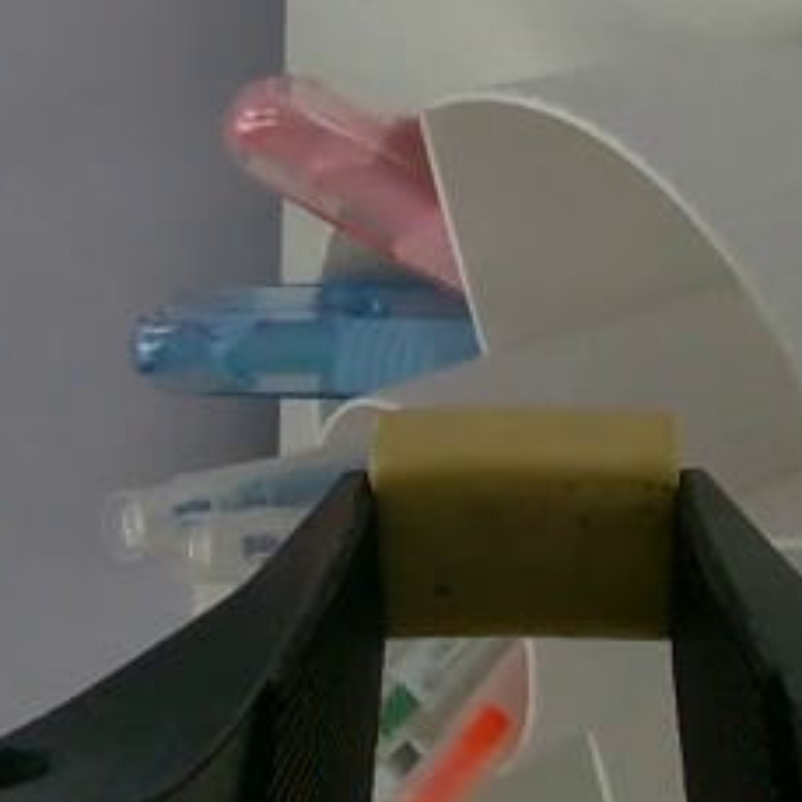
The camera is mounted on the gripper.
1. How wide does the hand have to open to take the pink marker at (334, 155)?
1: 1.0 centimeters
2: 2.0 centimeters
2
2. closer one? the small tan eraser block / the pink marker at (334, 155)
1: the small tan eraser block
2: the pink marker
1
3. Can you estimate how long the pink marker at (334, 155) is?
1: 2.6 centimeters
2: 3.8 centimeters
2
